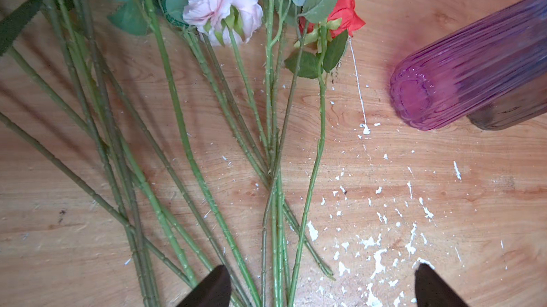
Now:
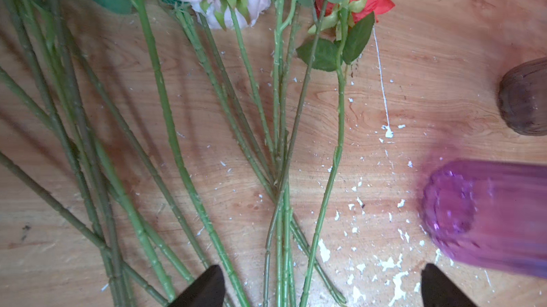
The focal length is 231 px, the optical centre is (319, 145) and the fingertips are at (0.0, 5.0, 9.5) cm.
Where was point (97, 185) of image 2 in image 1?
[123, 175]
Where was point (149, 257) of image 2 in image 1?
[166, 234]
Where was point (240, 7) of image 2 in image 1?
[236, 27]
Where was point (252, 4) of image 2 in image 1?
[246, 26]
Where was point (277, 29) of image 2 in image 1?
[268, 45]
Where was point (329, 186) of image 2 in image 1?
[314, 173]
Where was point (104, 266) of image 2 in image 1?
[128, 242]
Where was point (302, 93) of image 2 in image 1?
[289, 97]
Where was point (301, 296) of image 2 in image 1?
[294, 267]
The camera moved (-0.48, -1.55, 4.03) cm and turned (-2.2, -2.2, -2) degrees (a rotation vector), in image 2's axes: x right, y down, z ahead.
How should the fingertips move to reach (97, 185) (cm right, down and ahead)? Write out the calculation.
Match in image 1: (123, 175)
Lens distortion: small
Without the rotation = (123, 175) rotated by (2.2, 2.2, 2) degrees = (138, 159)
Shift in x = 138 − 97 = 41 px
Pixels from centre = 138 − 319 = -181 px
Depth = (focal length × move right − pixels from centre × move ahead) ÷ shift = (231 × (-0.48) − (-181) × 4.03) ÷ 41 = (-110.88 − (-729.43)) ÷ 41 = 618.55 ÷ 41 = 15.1 cm
Right of the camera ≈ -14.6 cm
Down from the camera ≈ 2.4 cm
From the fingertips = (right, down, depth) − fingertips = (-14.6, 2.4, 15.1) − (0.0, 5.0, 9.5) = (-14.6, -2.6, 5.6) cm
Between the fingers? no
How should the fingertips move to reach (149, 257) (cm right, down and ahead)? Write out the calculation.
Match in image 1: (166, 234)
Lens distortion: small
Without the rotation = (166, 234) rotated by (2.2, 2.2, 2) degrees = (178, 217)
Shift in y = 217 − 257 = -40 px
Pixels from centre = 217 − 145 = 72 px
Depth = (focal length × move down − pixels from centre × move ahead) ÷ shift = (231 × (-1.55) − 72 × 4.03) ÷ (-40) = (-358.05 − 290.16) ÷ (-40) = -648.21 ÷ (-40) = 16.2 cm
Right of the camera ≈ -11.9 cm
Down from the camera ≈ 7.4 cm
From the fingertips = (right, down, depth) − fingertips = (-11.9, 7.4, 16.2) − (0.0, 5.0, 9.5) = (-11.9, 2.4, 6.7) cm
Between the fingers? no
